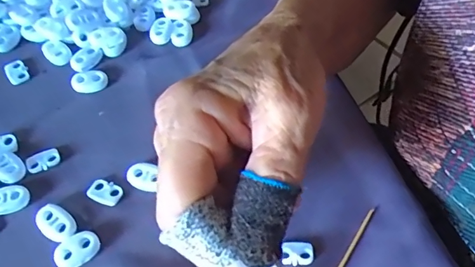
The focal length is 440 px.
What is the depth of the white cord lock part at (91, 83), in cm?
28.1
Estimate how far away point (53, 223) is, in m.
0.228
